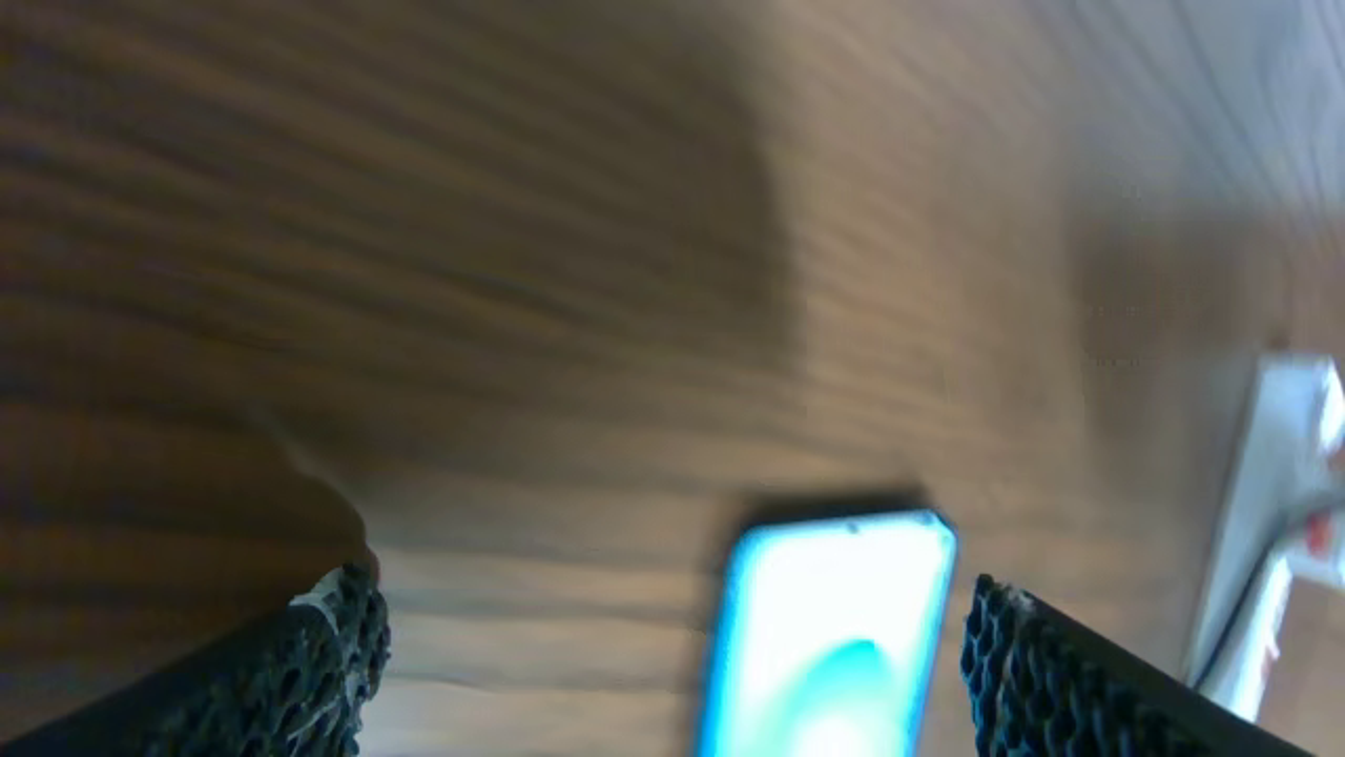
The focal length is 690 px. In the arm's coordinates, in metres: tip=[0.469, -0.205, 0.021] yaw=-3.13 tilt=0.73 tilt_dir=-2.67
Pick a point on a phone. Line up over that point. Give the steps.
Phone: at (824, 644)
Where the gripper would land: (569, 553)
Gap right in the picture ≈ 0.061 m
Gap up in the picture ≈ -0.035 m
Picture right, in the arm's axes = (cos(yaw), sin(yaw)) = (cos(-3.13), sin(-3.13)) = (-1.000, -0.012)
Picture up, in the arm's axes = (-sin(yaw), cos(yaw)) = (0.012, -1.000)
Move = gap right × picture right + gap up × picture up = 0.061 × (-1.000, -0.012) + (-0.035) × (0.012, -1.000) = (-0.061, 0.034) m
Target = tip + move = (0.469, -0.205) + (-0.061, 0.034) = (0.408, -0.171) m
Distance to move = √((-0.061)² + 0.034²) = 0.070 m
Lined up before the move (within 0.02 m)? 0.070 ≥ 0.02, so no
